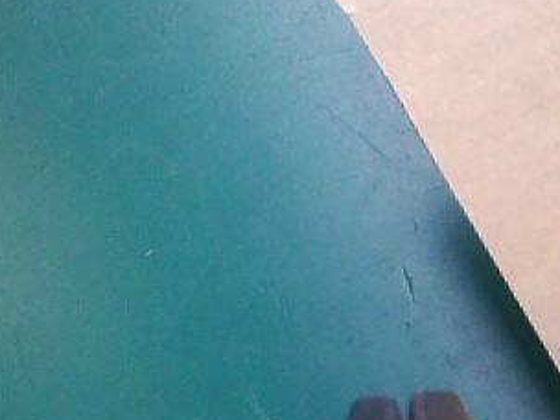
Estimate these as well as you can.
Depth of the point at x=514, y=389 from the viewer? About 0.232 metres.
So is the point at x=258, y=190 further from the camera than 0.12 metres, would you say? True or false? True.
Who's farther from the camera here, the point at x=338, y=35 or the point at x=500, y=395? The point at x=338, y=35.
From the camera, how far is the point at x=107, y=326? About 0.264 metres.
